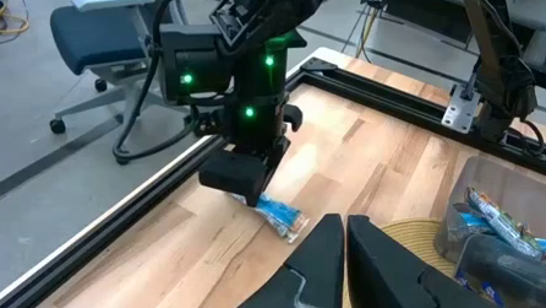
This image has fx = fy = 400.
The blue bar at pixel x=278, y=219 — depth, in centimeters? Tell me briefly.
That's 49cm.
How much distance separates the camera from the point at x=184, y=288, in centimeters? Tell me briefly.
About 43cm from the camera.
Along the viewing direction, how far away is the point at x=501, y=91, in centimeters? Tell me briefly.
The camera is 60cm from the point at x=501, y=91.
The point at x=545, y=138 is less than 40cm from camera, true? (yes/no)
no
What depth does the camera see the point at x=94, y=37 at, in centimeters? Tell me briefly.
The point at x=94, y=37 sits about 160cm away.
So how far away from us is the point at x=236, y=6 in this picture, in centimeters? Tell me briefly.
39cm.
Depth ordering question: the point at x=109, y=34 in front of the point at x=389, y=32 relative to the camera? (yes/no)
yes
